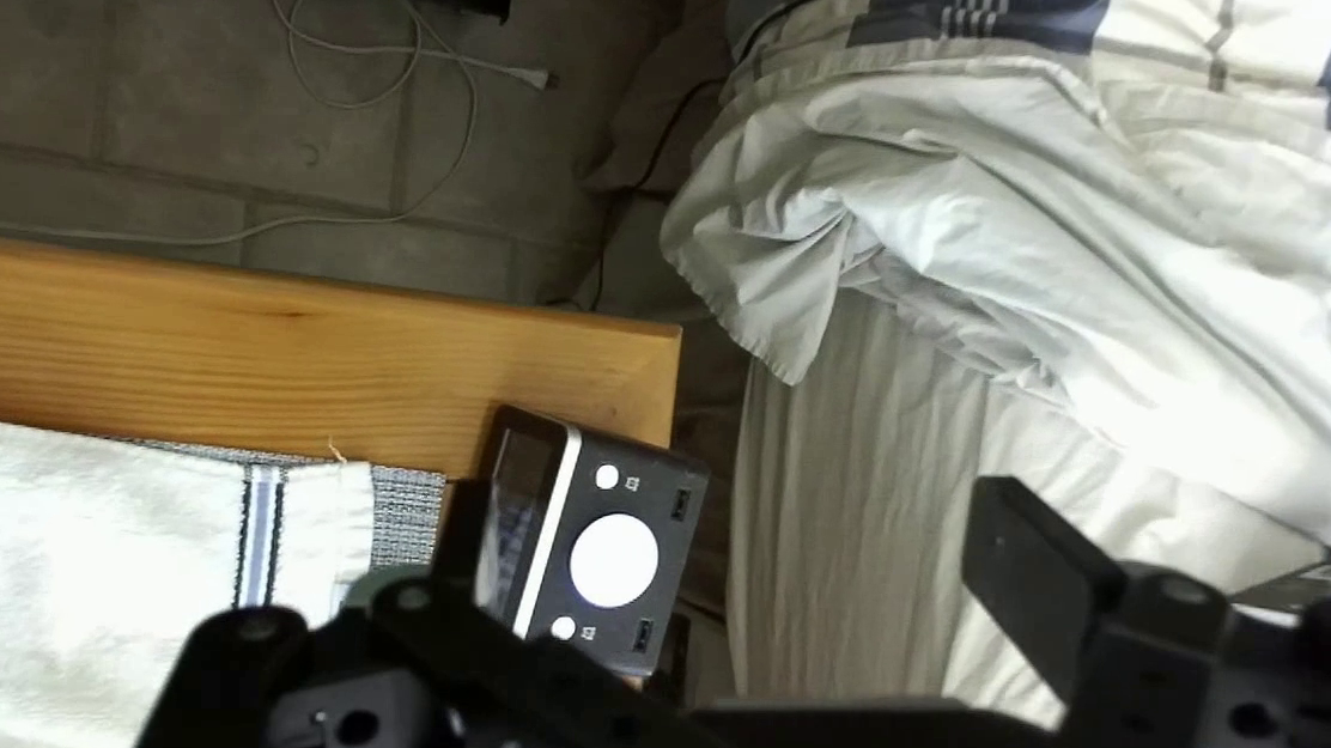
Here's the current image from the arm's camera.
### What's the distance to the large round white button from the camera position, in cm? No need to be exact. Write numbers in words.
thirty-six centimetres

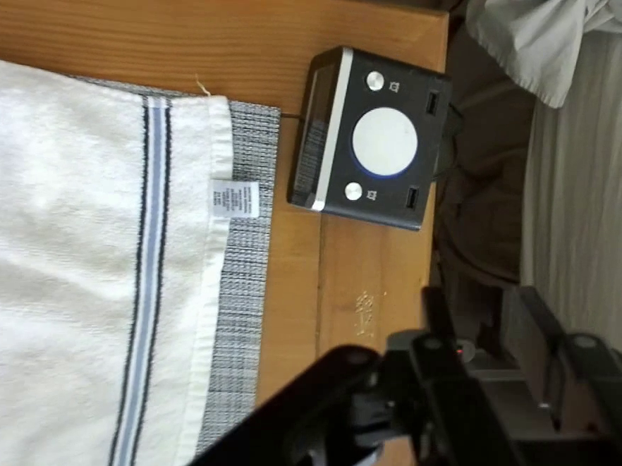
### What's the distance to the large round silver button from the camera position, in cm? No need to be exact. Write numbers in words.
thirty-one centimetres

